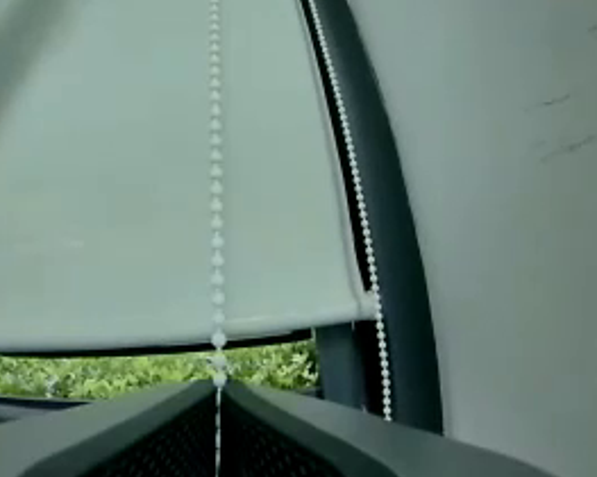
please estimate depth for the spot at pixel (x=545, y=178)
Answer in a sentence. The spot at pixel (x=545, y=178) sits about 12cm away.
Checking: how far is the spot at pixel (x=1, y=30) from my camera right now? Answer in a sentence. That's 23cm.
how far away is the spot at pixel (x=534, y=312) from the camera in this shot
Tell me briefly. 14cm.
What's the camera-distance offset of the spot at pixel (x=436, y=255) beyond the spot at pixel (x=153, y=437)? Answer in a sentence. The spot at pixel (x=436, y=255) is farther by 16cm.
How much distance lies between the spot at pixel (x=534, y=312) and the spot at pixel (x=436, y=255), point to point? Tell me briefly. Roughly 9cm.
